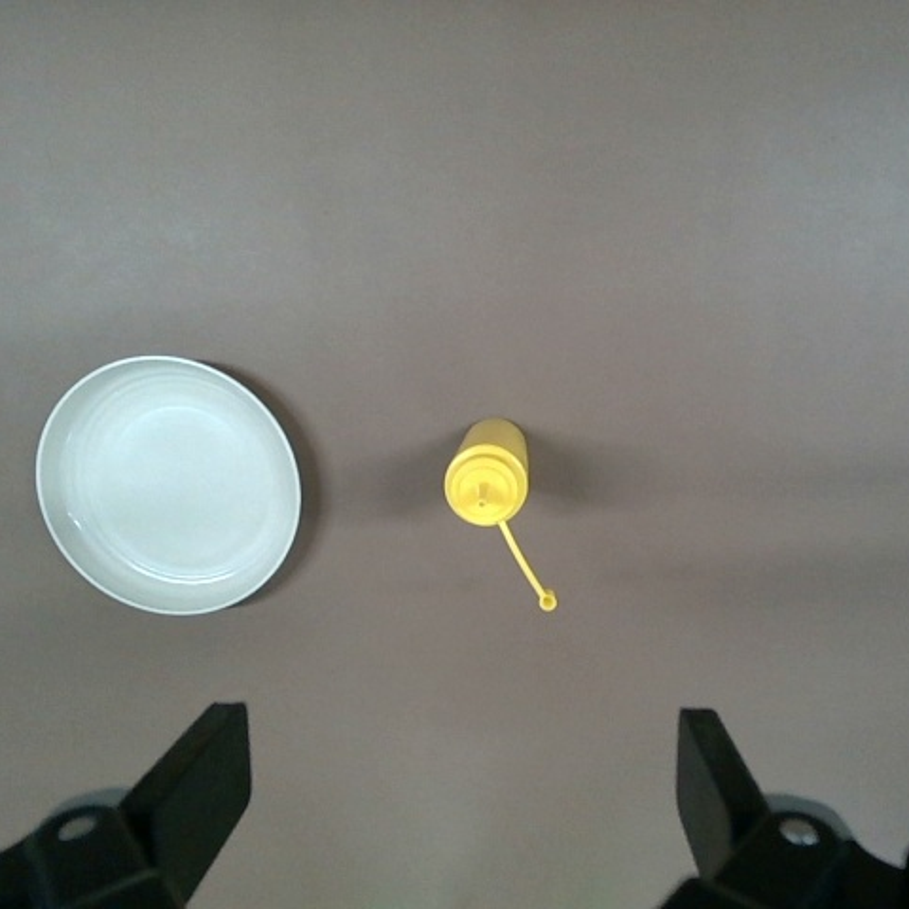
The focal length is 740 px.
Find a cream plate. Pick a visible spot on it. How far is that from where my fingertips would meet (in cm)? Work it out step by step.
Where the fingertips would meet: at (469, 724), depth ~ 16.4 cm
Cream plate: at (169, 497), depth ~ 56.3 cm
Ahead = object depth - fingertip depth = 56.3 - 16.4 = 39.9 cm
Right of the fingertips ~ -25.8 cm
Down from the fingertips ~ -2.9 cm
Straight-line distance = sqrt(ahead**2 + right**2 + down**2) = sqrt(39.9**2 + (-25.8)**2 + (-2.9)**2) = 47.6 cm
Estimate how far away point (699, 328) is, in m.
0.536
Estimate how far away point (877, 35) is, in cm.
49.6
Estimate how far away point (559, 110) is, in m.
0.510
